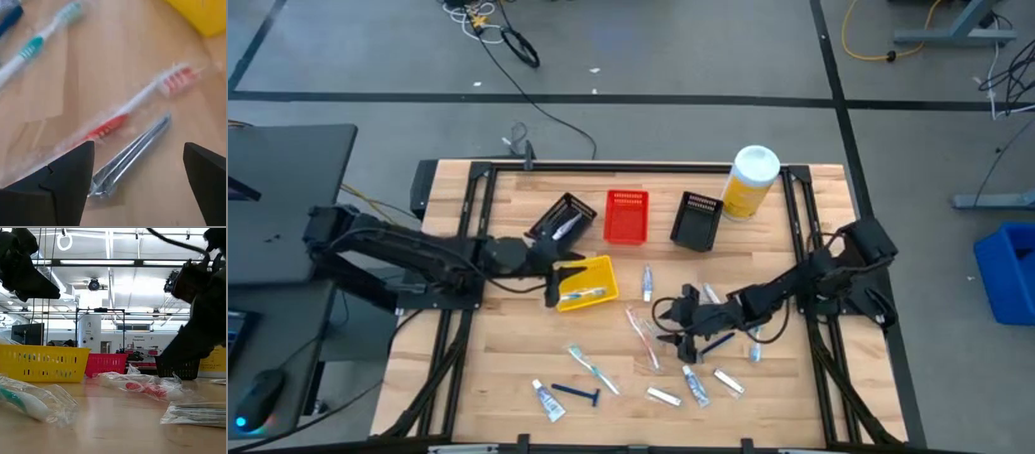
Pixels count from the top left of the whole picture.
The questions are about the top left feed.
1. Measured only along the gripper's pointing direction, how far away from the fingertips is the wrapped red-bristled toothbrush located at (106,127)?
2 inches.
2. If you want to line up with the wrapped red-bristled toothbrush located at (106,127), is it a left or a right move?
Left.
